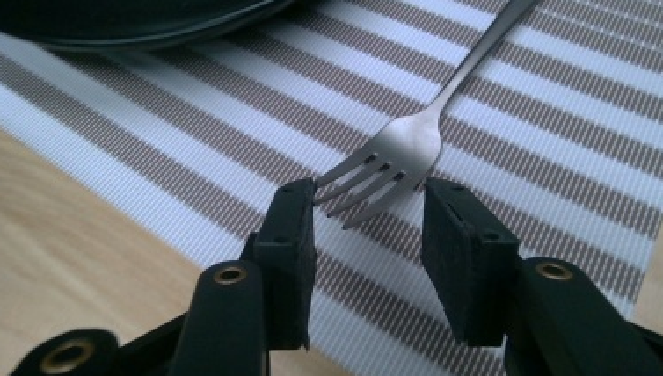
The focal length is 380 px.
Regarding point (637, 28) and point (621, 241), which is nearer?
point (621, 241)

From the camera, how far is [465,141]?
0.14 metres

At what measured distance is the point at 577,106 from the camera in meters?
0.14

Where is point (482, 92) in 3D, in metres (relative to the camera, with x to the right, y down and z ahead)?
(0.058, -0.037, 0.146)

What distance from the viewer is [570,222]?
0.12 metres

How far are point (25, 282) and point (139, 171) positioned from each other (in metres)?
0.05

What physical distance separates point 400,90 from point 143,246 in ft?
0.36

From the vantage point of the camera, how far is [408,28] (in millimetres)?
162

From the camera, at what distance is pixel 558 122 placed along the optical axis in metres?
0.14

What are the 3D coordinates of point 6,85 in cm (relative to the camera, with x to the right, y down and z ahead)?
(-14.2, -4.5, 16.8)

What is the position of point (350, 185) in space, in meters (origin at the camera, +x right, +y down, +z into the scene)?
(0.007, -0.001, 0.134)

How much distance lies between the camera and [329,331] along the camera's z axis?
0.380ft

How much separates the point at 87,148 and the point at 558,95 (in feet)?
0.60

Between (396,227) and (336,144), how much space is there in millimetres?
38

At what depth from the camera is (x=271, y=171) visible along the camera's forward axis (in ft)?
0.46

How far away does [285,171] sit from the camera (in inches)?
5.48

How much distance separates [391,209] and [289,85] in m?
0.07

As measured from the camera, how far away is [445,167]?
0.13 m

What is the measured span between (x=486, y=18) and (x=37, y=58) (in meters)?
0.20

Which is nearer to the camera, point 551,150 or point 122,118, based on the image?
point 551,150

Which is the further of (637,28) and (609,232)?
(637,28)
